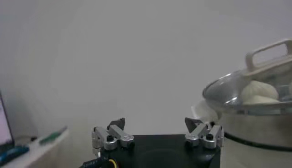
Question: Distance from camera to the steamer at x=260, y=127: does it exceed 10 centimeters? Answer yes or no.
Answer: yes

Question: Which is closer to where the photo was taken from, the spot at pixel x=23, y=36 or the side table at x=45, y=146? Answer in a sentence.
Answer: Pretty sure it's the side table at x=45, y=146.

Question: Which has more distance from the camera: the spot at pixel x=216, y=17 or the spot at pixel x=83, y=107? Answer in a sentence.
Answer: It's the spot at pixel x=83, y=107.

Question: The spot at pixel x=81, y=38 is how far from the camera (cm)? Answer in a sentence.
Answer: The camera is 63.8 centimeters from the spot at pixel x=81, y=38.

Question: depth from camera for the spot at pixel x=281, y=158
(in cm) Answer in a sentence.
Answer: The depth is 21.3 centimeters.

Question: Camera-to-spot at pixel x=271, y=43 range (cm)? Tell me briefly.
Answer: 56.6 centimeters from the camera.

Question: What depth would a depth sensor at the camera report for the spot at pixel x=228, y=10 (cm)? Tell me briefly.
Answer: 56.4 centimeters or so.

